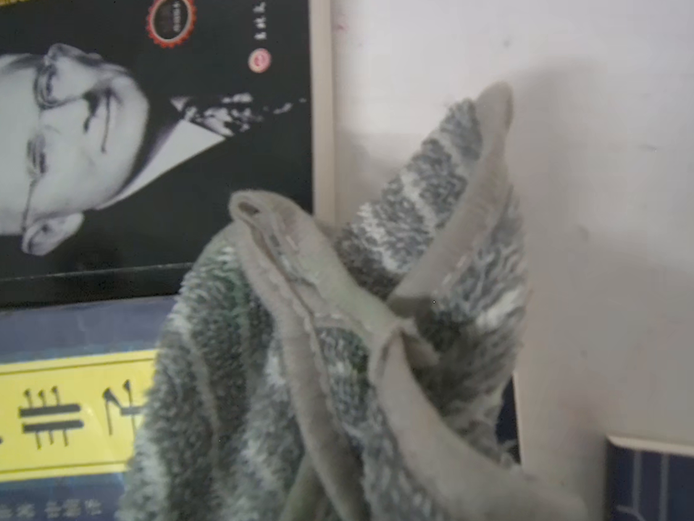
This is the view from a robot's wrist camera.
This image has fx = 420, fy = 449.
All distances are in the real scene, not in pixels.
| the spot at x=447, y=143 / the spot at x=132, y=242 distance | 9 centimetres. |
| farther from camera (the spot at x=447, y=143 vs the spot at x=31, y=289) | The spot at x=31, y=289. |
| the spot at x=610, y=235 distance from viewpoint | 9 centimetres. |
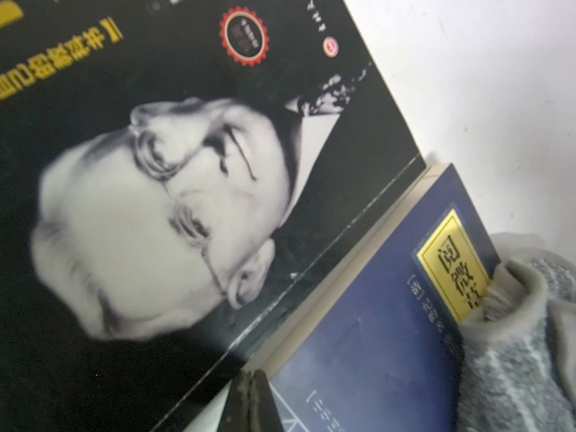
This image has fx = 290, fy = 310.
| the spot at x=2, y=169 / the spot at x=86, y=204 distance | 2 centimetres. |
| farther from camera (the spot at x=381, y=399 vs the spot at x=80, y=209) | The spot at x=381, y=399. |
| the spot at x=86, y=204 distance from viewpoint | 8 centimetres. |
